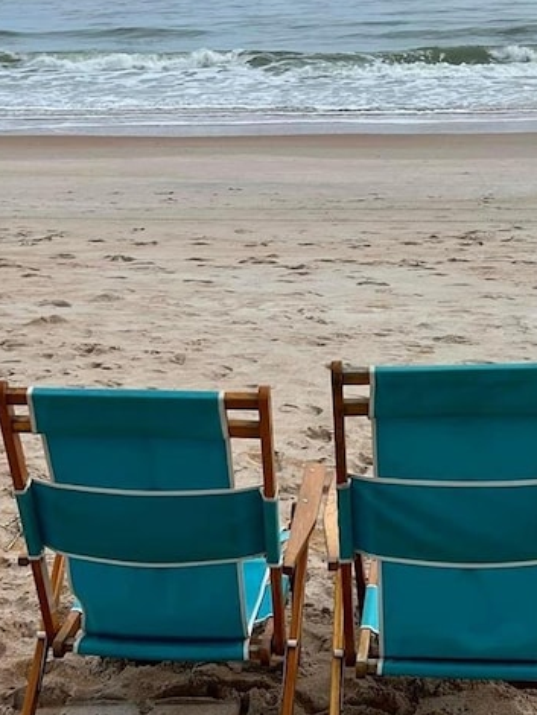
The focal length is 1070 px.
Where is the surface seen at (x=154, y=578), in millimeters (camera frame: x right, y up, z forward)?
(-272, -531, 2628)

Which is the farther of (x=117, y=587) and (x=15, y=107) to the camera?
(x=15, y=107)

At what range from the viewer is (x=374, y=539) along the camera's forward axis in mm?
2503

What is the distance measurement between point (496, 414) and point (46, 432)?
1.01 m

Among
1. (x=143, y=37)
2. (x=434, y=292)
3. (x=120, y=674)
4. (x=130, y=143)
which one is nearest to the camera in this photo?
(x=120, y=674)

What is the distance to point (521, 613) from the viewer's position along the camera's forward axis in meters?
2.52

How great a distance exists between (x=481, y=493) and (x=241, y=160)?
8.73 m

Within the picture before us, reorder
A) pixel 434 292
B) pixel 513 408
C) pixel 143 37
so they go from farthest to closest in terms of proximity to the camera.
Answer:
1. pixel 143 37
2. pixel 434 292
3. pixel 513 408

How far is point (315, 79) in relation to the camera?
706 inches

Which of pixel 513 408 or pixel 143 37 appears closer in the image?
pixel 513 408

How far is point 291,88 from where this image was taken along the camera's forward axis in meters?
17.0

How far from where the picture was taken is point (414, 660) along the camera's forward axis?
2.58 metres

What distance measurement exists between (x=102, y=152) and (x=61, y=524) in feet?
30.9

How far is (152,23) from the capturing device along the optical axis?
2715 cm

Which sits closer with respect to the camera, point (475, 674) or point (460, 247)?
point (475, 674)

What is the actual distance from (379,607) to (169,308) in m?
3.74

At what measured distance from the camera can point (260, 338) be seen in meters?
5.54

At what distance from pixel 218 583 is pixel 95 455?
44 centimetres

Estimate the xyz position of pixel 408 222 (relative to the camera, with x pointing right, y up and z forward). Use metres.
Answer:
(1.06, 1.02, 8.05)

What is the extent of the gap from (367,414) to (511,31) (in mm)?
21861

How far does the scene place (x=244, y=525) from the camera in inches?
98.9

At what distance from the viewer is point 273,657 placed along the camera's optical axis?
8.88 ft

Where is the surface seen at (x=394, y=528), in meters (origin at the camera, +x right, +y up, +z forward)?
(0.29, -0.39, 2.47)
